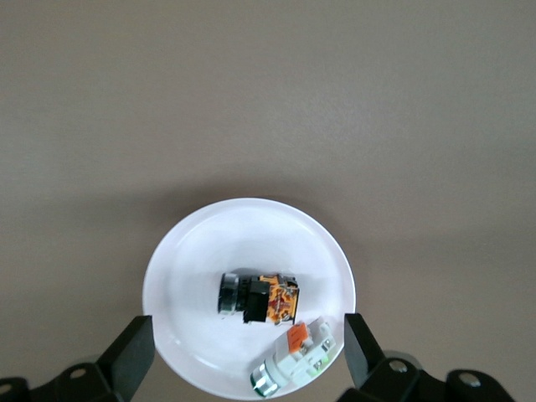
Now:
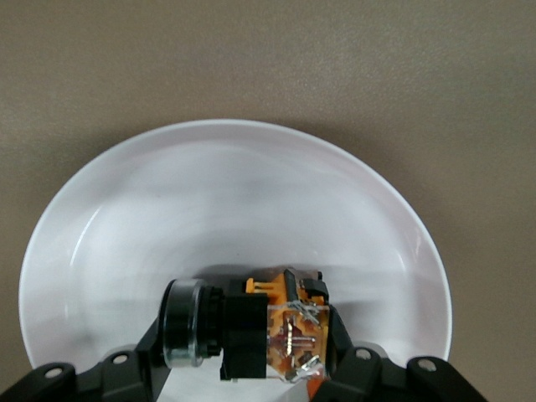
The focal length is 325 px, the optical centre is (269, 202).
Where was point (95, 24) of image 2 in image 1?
[193, 150]
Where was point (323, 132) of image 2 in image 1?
[297, 203]
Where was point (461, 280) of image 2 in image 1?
[365, 279]
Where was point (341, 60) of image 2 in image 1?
[305, 172]
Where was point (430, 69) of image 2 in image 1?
[345, 177]
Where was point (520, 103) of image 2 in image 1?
[387, 194]
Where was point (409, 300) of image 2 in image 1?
[338, 288]
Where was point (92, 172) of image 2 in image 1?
[189, 218]
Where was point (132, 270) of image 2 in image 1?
[197, 269]
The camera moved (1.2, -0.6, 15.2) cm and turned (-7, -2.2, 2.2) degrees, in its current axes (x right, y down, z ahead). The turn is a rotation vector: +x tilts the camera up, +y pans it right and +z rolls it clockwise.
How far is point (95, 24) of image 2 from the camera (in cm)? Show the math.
Same point in image 1: (193, 150)
Lens distortion: small
Without the rotation = (193, 150) rotated by (7, 2.2, -2.2) degrees = (201, 112)
Parallax in x = 201 − 95 = 106 px
Pixels from centre = 201 − 269 = -68 px
Depth = (focal length × move right − pixels from centre × move ahead) ÷ parallax = (325 × 1.2 − (-68) × 15.2) ÷ 106 = (390 − (-1033.6)) ÷ 106 = 1423.6 ÷ 106 = 13.4 cm
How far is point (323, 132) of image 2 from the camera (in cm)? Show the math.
Same point in image 1: (297, 203)
Lens distortion: small
Without the rotation = (297, 203) rotated by (7, 2.2, -2.2) degrees = (309, 162)
Parallax in y = 162 − 132 = 30 px
Pixels from centre = 162 − 202 = -40 px
Depth = (focal length × move down − pixels from centre × move ahead) ÷ parallax = (325 × (-0.6) − (-40) × 15.2) ÷ 30 = (-195 − (-608)) ÷ 30 = 413 ÷ 30 = 13.8 cm
